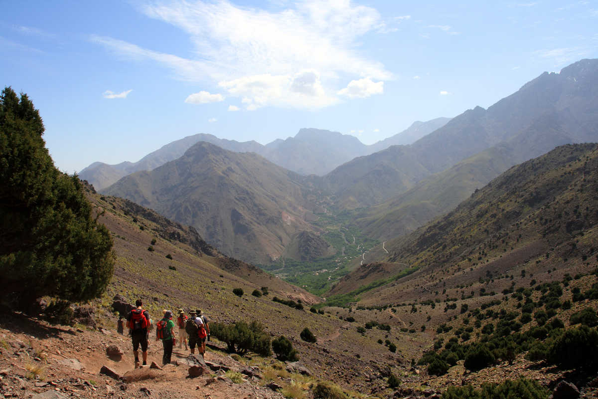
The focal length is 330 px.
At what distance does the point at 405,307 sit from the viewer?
5916 centimetres

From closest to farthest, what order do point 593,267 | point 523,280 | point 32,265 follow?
1. point 32,265
2. point 593,267
3. point 523,280

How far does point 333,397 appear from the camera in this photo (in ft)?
44.1

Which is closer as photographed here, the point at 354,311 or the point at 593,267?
the point at 593,267

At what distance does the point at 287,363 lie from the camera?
62.6ft

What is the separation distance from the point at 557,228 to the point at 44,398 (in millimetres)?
75365

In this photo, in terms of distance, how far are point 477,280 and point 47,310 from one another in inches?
2616

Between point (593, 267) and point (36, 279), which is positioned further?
point (593, 267)

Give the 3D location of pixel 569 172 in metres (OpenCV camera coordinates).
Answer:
(63.81, -6.40, 77.19)

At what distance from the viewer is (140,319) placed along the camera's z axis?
1165 centimetres

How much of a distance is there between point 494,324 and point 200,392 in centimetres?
3374

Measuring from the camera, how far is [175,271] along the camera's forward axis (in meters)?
41.7

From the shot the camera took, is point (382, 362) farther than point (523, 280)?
No

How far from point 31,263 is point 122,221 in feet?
162

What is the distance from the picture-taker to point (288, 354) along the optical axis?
68.5 feet

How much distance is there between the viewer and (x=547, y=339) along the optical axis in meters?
17.5

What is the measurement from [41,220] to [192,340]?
7.57 m

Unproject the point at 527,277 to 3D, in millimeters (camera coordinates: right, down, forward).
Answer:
(36346, 12300, 52000)

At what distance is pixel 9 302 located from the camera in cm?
1206

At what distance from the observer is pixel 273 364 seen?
17672 mm

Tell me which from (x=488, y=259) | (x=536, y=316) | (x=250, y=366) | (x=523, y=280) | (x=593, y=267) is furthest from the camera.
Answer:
(x=488, y=259)

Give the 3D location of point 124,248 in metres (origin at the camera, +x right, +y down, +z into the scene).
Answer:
(-21.83, 6.07, 40.94)

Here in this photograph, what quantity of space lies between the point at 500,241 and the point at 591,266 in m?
27.4
